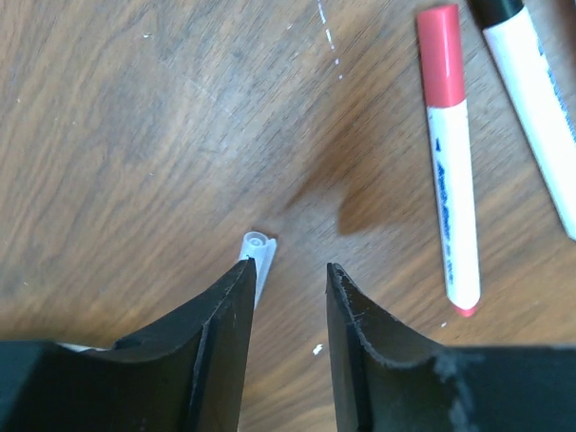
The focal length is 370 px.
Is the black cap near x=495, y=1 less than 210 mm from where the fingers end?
yes
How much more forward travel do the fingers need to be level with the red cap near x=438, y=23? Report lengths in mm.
about 36 mm
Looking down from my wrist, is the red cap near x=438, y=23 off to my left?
no
